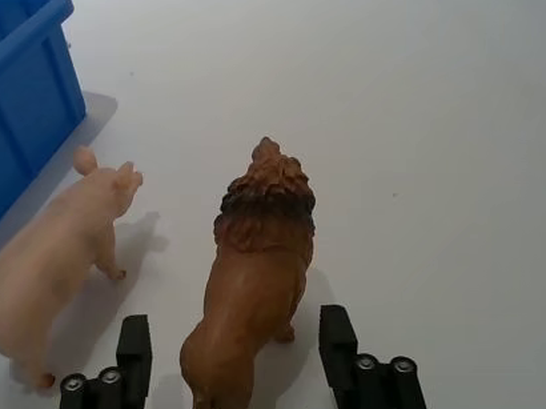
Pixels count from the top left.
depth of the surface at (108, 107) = 31.0 centimeters
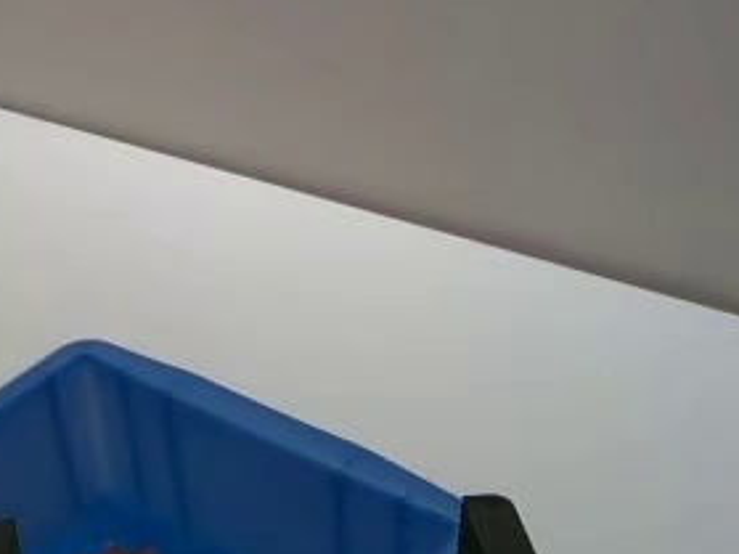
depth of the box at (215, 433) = 36.2 centimeters
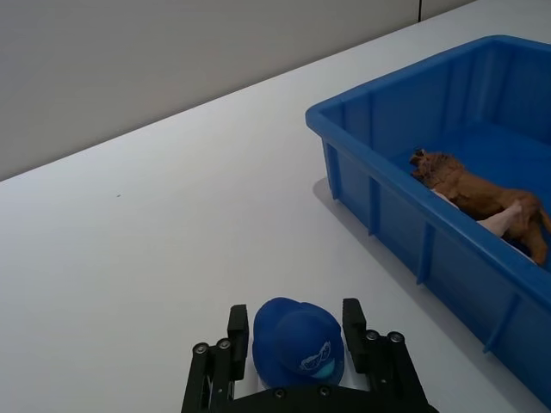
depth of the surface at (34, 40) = 33.9 centimeters
